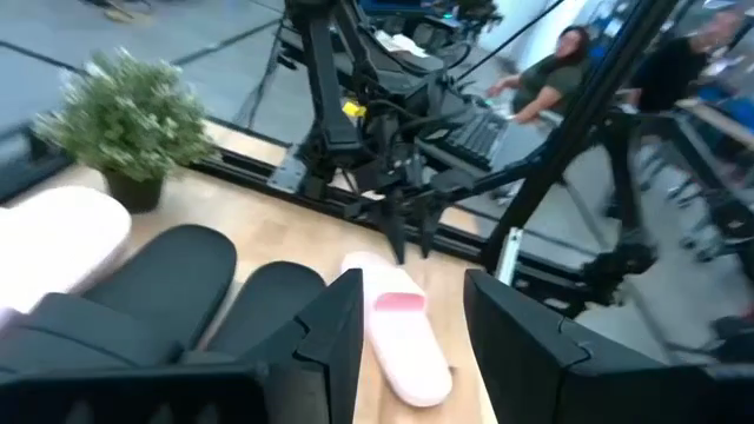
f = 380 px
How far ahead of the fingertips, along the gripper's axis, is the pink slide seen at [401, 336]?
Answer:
33.3 centimetres.
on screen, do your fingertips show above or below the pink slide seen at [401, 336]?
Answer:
Above.
